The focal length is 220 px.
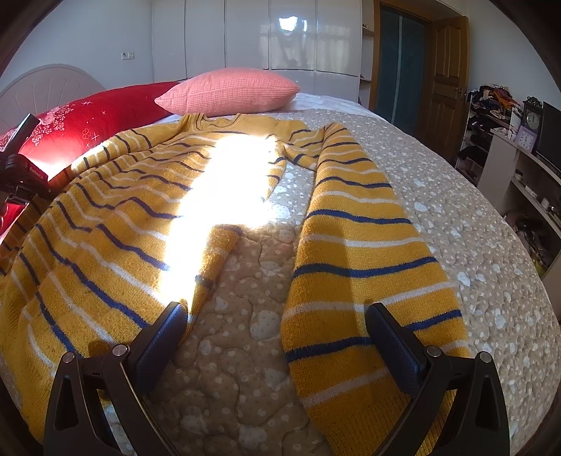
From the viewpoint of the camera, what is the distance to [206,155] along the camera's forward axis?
0.825ft

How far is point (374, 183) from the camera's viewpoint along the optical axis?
171mm

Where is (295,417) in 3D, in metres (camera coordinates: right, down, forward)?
(0.008, 0.076, 0.070)

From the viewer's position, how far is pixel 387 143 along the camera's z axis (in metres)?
0.346

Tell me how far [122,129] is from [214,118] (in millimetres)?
327

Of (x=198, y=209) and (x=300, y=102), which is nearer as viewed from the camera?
(x=198, y=209)

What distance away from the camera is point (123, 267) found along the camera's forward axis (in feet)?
0.375

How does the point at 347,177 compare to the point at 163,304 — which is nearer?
the point at 163,304

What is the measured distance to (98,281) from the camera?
101 mm

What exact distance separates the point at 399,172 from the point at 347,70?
2.001m

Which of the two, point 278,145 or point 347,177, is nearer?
point 347,177

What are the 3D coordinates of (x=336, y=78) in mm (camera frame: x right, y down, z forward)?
(559, -1530, 1533)

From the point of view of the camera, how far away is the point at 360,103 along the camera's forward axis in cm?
209.5

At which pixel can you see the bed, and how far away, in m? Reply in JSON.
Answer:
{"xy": [456, 225], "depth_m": 0.163}

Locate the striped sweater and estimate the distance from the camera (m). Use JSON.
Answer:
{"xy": [116, 225], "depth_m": 0.135}

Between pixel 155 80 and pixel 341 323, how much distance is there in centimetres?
268.2

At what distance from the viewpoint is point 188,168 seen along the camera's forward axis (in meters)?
0.216

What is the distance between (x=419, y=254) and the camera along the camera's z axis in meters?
0.124

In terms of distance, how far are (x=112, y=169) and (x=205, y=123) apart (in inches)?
10.01
